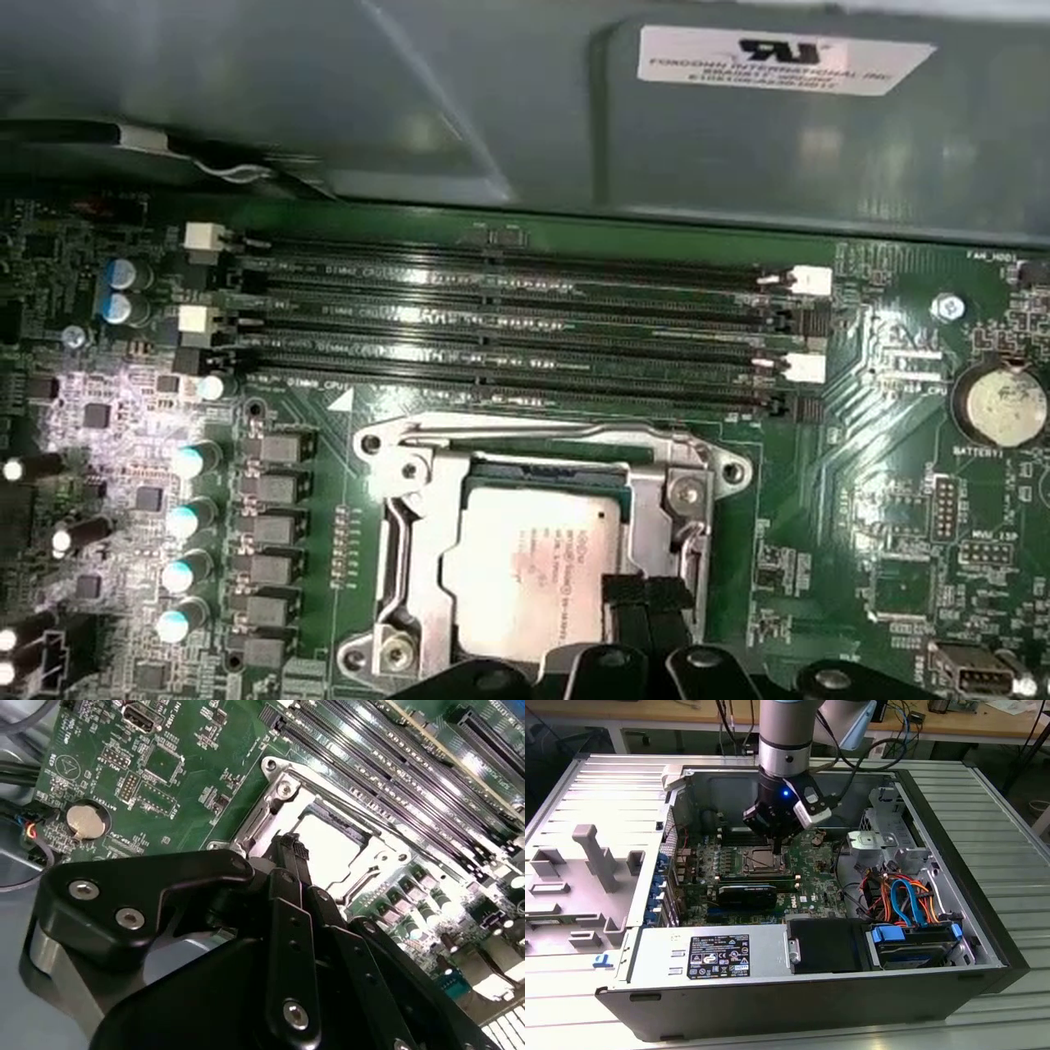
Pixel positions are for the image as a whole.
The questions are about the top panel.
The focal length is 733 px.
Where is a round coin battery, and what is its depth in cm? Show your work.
Position in the image: (1006, 402)
Edge pixels: (973, 364), (1026, 445)
Apparent size = √((1026 − 973)² + (445 − 364)²) = 97 px
True size ≈ 2.3 cm
Distance from the camera = focal length × true size / apparent size = 733 × 2.3 / 97 = 17.4 cm
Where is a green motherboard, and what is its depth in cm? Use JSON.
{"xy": [885, 453], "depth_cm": 18.7}
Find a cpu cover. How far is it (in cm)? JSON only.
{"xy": [415, 539], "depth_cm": 18.3}
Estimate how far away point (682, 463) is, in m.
0.185
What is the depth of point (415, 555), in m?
0.183
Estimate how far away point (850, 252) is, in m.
0.189
